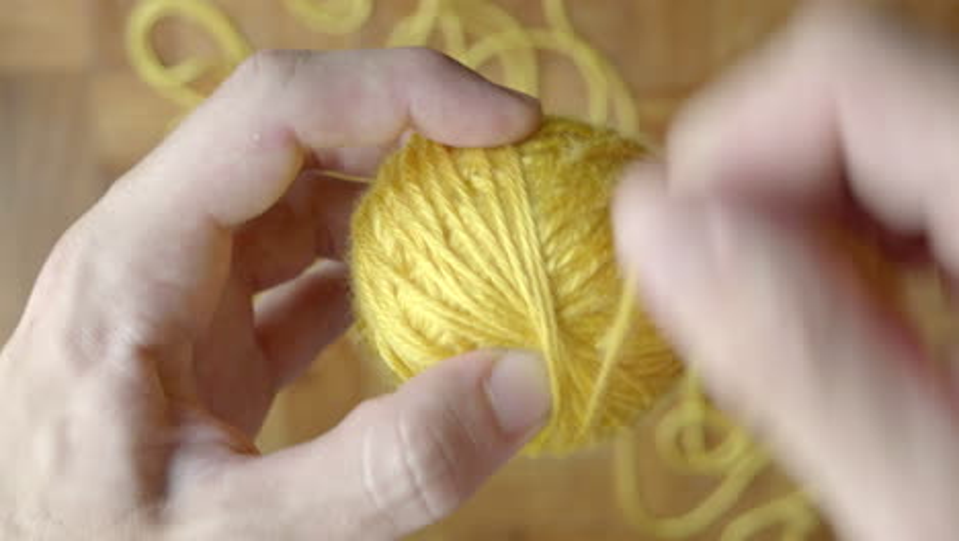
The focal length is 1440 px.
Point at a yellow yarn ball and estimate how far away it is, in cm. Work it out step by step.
Pixel: (511, 271)
Opposite edges: (384, 164), (658, 394)
Apparent size = sqrt((658 - 384)^2 + (394 - 164)^2) = 358 px
True size: about 6.0 cm
Depth = focal length * true size / apparent size = 1440 * 6.0 / 358 = 24.1 cm
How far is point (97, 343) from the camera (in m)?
0.257
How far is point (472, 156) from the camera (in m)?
0.250
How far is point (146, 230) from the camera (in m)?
0.266
